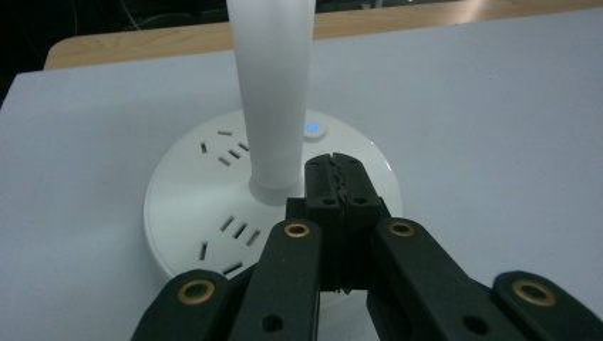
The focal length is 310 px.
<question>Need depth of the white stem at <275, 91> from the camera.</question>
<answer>about 9.1 centimeters</answer>
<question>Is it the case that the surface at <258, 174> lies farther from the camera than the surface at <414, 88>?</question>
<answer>no</answer>
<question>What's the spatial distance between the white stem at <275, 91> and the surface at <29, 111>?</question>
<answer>about 21.5 centimeters</answer>
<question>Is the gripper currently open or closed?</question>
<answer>The gripper appears to be closed, with its fingertips together.</answer>
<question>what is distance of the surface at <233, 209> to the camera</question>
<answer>about 13.3 centimeters</answer>
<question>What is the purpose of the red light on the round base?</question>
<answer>The light is blue, not red.</answer>
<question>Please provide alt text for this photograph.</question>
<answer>A black robotic gripper is positioned before a white object with a round, slotted base and an upright column on a pale tabletop.</answer>
